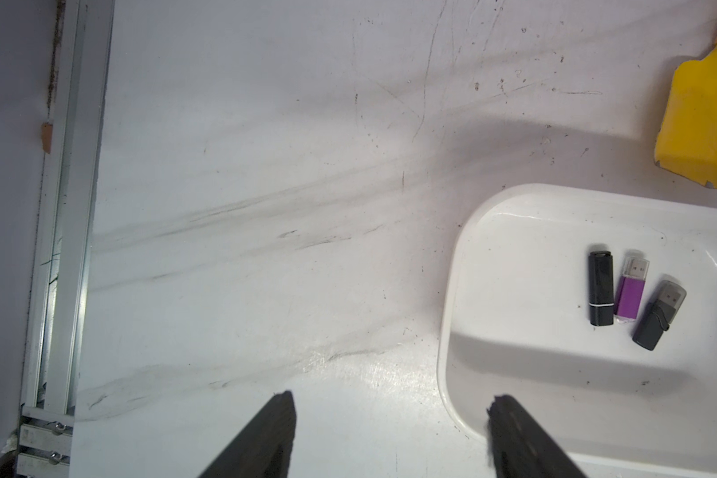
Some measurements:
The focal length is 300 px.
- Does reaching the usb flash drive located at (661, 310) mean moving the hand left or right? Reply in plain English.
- Right, no doubt.
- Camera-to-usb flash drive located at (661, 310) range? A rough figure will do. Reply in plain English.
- About 24 centimeters from the camera.
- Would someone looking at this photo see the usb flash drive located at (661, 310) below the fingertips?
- No.
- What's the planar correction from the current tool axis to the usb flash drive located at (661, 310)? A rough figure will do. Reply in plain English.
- It's 22 centimeters right and 7 centimeters down in the gripper's frame.
